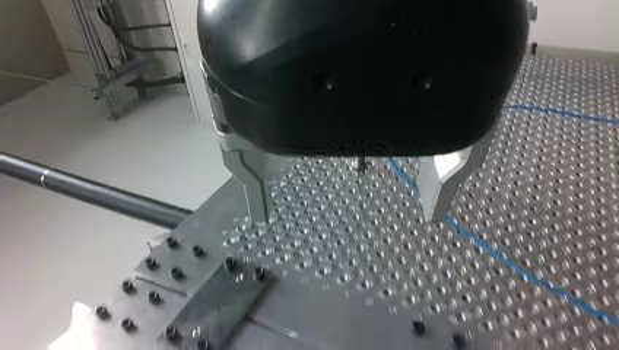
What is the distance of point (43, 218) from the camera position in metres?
1.573

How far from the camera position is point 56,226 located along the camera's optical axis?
1.528 m

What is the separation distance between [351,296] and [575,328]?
0.565 feet

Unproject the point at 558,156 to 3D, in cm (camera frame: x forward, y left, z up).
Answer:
(51.8, -28.4, 3.7)

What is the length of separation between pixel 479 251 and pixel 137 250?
1.225 metres

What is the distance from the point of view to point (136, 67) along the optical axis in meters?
2.083

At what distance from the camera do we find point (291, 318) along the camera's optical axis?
1.173 feet

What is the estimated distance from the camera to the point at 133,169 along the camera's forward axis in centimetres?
171.3

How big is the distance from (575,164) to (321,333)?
36.1cm

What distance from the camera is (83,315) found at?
1.216ft

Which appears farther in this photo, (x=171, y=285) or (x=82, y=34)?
(x=82, y=34)

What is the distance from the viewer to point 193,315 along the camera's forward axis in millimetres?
358

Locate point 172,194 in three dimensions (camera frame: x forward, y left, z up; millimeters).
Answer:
(1575, 502, -20)

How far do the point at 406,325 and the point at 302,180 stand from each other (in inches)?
8.51

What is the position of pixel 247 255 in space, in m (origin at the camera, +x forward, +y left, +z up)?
(0.414, 0.063, -0.063)

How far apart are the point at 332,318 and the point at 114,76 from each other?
1.980m

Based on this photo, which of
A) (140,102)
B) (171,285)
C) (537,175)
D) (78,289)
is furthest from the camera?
(140,102)

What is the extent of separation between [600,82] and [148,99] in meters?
1.997

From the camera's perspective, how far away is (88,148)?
1.866m

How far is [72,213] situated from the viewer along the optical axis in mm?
1578

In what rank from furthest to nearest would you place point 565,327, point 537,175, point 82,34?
1. point 82,34
2. point 537,175
3. point 565,327

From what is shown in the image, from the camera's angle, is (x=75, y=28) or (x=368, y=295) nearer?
(x=368, y=295)

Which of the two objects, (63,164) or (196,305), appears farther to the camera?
(63,164)
